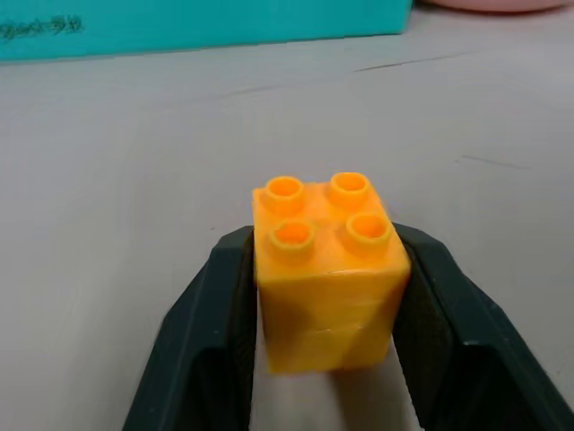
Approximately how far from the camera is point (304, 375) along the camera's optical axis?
0.283 ft

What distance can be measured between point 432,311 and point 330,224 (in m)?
0.029

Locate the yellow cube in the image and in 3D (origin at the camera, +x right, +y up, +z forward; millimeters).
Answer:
[324,268], at (7, -10, 71)

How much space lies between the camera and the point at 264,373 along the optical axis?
0.087 metres

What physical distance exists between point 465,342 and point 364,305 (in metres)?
0.023

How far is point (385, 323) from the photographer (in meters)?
0.081

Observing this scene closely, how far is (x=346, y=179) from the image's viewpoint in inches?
3.60

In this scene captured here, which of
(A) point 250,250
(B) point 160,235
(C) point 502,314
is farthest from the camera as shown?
(B) point 160,235

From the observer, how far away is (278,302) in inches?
2.93

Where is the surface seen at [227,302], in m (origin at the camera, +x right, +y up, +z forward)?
(-0.011, -0.015, 0.063)

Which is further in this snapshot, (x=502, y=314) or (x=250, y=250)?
(x=250, y=250)

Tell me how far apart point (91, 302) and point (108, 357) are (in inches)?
0.86

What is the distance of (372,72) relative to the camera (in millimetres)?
225

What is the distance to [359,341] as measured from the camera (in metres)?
0.085

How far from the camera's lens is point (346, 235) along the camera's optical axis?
7.4cm

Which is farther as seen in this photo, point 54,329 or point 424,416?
point 54,329

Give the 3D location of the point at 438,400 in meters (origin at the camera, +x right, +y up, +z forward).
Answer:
(0.027, -0.034, 0.064)
